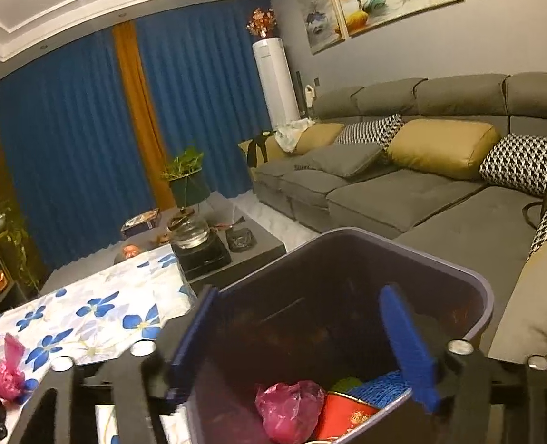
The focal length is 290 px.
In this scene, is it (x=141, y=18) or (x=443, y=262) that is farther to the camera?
(x=141, y=18)

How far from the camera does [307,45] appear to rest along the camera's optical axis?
277.7 cm

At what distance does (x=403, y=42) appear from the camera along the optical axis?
169.7 centimetres

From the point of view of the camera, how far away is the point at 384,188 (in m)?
1.356

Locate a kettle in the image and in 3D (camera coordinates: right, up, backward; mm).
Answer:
(192,235), at (-286, -48, -1010)

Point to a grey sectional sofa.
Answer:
(396, 188)

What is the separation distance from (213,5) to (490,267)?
147.13 inches

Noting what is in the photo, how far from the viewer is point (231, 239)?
45.72 inches

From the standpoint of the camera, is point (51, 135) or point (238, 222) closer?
point (238, 222)

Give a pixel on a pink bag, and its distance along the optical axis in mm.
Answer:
(289, 411), 287 mm

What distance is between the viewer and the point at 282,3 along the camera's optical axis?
2793 mm

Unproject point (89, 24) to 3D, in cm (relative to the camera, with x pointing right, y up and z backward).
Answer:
(-202.7, 206.9, -214.0)

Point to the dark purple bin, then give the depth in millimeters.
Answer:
[482, 287], 164 millimeters

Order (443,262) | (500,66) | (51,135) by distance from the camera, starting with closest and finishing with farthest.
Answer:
(443,262), (500,66), (51,135)

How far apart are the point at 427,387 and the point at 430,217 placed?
1.118m

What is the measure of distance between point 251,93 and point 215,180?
1.123 meters

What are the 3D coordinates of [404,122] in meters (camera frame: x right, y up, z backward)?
(0.839, 0.651, -1.699)

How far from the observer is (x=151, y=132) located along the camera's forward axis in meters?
2.959

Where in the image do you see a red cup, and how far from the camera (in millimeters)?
[349,418], 276 millimeters

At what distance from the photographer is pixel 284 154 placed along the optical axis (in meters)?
2.738

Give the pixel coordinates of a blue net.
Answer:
[380,387]

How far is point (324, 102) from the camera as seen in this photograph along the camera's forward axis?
2.659 meters

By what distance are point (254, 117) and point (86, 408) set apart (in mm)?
3569
